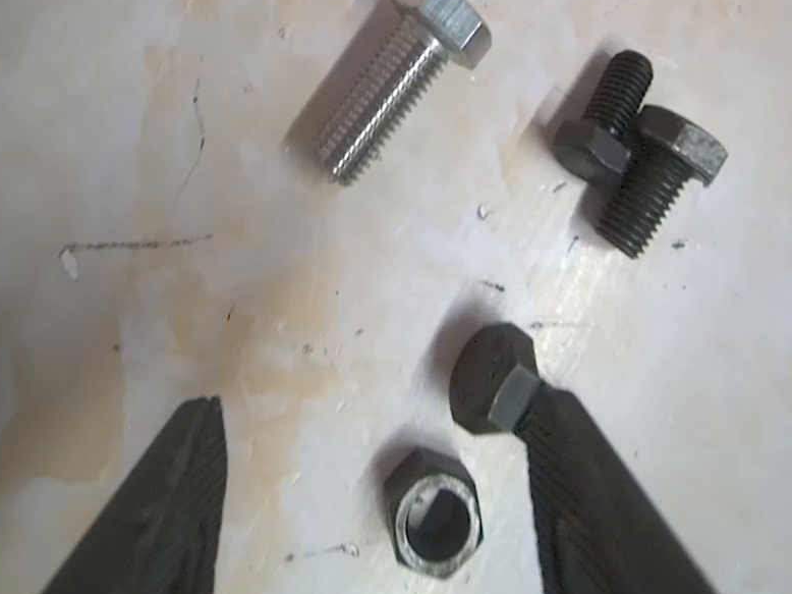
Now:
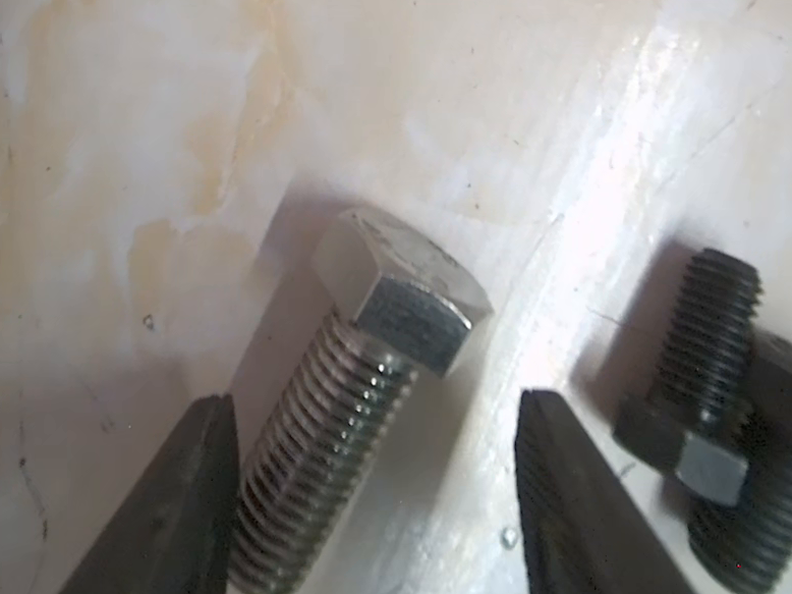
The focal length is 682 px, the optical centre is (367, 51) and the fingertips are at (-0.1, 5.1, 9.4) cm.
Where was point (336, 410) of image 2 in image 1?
[397, 72]
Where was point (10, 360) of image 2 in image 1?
[198, 37]
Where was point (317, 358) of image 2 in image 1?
[390, 41]
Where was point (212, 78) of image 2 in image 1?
out of view
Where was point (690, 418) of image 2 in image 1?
[601, 126]
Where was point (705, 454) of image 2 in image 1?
[607, 141]
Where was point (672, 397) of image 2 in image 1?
[592, 119]
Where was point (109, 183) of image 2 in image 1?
out of view
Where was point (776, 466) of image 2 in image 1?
[651, 166]
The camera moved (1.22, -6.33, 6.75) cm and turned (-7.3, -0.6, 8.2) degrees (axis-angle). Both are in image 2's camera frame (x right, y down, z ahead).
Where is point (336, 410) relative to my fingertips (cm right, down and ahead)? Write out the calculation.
In image 1: (397, 72)
Lens distortion: small
With the camera's turn undone = (397, 72) rotated by (7.3, 0.6, -8.2) degrees = (401, -20)
Parallax in y = -20 - 410 = -430 px
Pixels from centre = -20 - 51 = -71 px
Depth = (focal length * move down - pixels from centre * move ahead) / parallax = (682 * (-6.33) - (-71) * 6.75) / (-430) = (-4317.06 - (-479.25)) / (-430) = -3837.81 / (-430) = 8.9 cm
Right of the camera ≈ -0.4 cm
Down from the camera ≈ 4.4 cm
Offset = (right, down, depth) - fingertips = (-0.4, 4.4, 8.9) - (-0.1, 5.1, 9.4) = (-0.3, -0.7, -0.5) cm
Would the fingertips close on that exact spot? yes
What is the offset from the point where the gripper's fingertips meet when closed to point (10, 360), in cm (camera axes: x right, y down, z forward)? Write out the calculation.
In image 1: (198, 37)
Lens distortion: small
With the camera's turn undone = (198, 37) rotated by (7.3, 0.6, -8.2) degrees = (198, -26)
Parallax in y = -26 - 360 = -386 px
Pixels from centre = -26 - 51 = -77 px
Depth = (focal length * move down - pixels from centre * move ahead) / parallax = (682 * (-6.33) - (-77) * 6.75) / (-386) = (-4317.06 - (-519.75)) / (-386) = -3797.31 / (-386) = 9.8 cm
Right of the camera ≈ -5.2 cm
Down from the camera ≈ 4.2 cm
Offset = (right, down, depth) - fingertips = (-5.2, 4.2, 9.8) - (-0.1, 5.1, 9.4) = (-5.1, -0.9, 0.4) cm
Would the fingertips close on that exact spot? no
